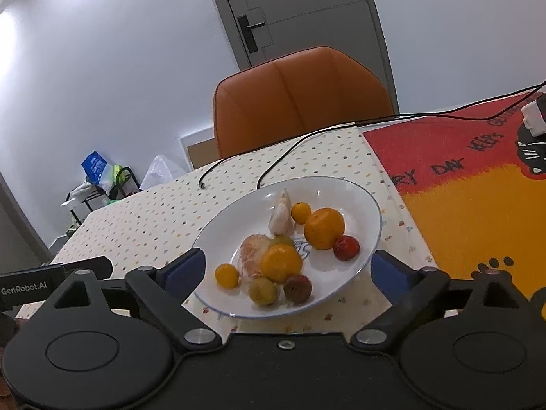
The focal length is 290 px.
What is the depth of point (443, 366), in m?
0.042
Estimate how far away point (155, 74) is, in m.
1.606
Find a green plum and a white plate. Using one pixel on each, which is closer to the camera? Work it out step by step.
Green plum: pixel (264, 291), depth ≈ 24.7 cm
White plate: pixel (360, 198), depth ≈ 30.5 cm
Comparison: 24.7 < 30.5
Closer: green plum
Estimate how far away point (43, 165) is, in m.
1.849
